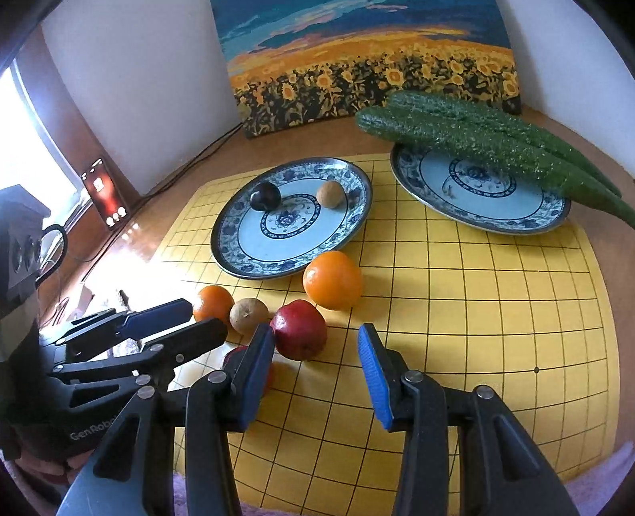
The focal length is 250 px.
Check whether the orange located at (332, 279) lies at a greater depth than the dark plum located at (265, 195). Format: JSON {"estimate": false}
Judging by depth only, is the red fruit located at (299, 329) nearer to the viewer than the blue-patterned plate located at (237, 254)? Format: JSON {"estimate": true}
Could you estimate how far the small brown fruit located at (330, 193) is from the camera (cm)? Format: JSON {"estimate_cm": 18.9}
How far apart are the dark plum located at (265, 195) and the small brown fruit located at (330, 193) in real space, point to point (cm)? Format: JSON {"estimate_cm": 6.1}
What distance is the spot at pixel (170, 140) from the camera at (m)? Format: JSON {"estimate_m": 0.419}
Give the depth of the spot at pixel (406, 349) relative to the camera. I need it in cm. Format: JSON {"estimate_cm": 12.2}
